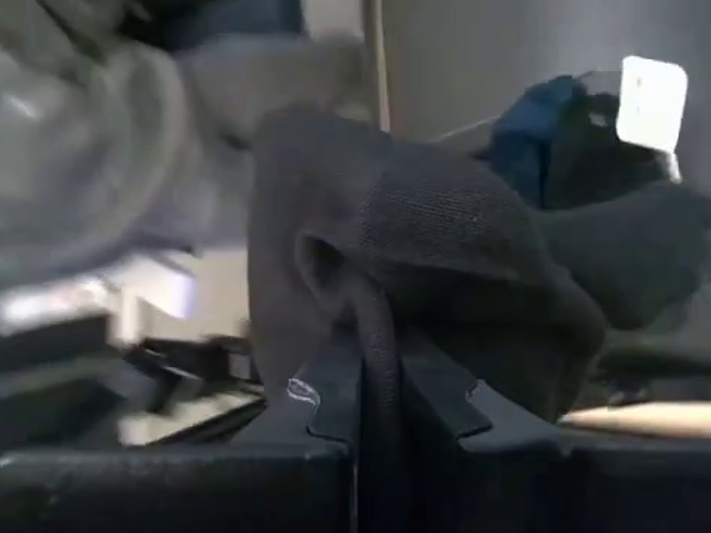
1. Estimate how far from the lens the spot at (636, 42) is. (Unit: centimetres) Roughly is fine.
36
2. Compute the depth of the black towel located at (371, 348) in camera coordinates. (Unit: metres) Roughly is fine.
0.09
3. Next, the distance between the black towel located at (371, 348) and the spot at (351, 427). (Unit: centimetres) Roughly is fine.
3
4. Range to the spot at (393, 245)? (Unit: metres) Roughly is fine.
0.10
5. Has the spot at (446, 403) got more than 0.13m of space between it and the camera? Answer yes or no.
No.
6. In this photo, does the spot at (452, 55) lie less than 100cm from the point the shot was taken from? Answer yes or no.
Yes.
